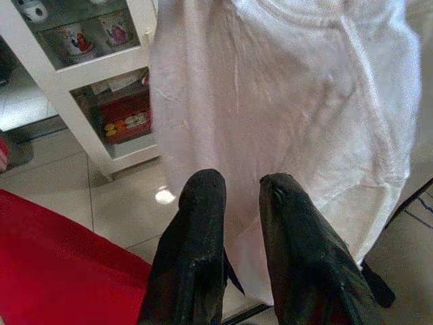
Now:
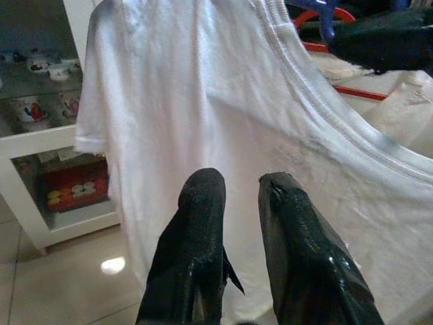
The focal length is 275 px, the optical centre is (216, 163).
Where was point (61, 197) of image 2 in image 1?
[117, 129]
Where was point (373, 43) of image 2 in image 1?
out of view
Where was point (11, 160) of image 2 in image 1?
[70, 92]
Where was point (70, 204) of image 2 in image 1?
[126, 135]
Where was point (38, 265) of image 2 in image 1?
[107, 190]
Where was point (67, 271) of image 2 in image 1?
[132, 195]
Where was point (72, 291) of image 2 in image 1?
[139, 211]
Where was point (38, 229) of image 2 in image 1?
[102, 158]
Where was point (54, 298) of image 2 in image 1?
[124, 216]
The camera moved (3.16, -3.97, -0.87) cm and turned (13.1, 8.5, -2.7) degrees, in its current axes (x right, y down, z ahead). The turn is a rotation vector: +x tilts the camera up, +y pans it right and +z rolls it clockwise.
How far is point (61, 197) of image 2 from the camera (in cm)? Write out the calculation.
Match in image 1: (117, 129)
Lens distortion: small
Corrected for the turn = (117, 129) rotated by (-13.1, -8.5, 2.7) degrees = (69, 186)
Disparity in y = 186 - 197 = -11 px
Pixels from centre = 186 - 163 = 23 px
Depth = (focal length * move down - pixels from centre * move ahead) / disparity = (275 * (-3.97) - 23 * (-0.87)) / (-11) = (-1091.75 - (-20.01)) / (-11) = -1071.74 / (-11) = 97.4 cm
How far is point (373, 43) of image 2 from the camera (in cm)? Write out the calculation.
Match in image 1: out of view, so can't triangulate
Estimated depth ~ 15.3 cm
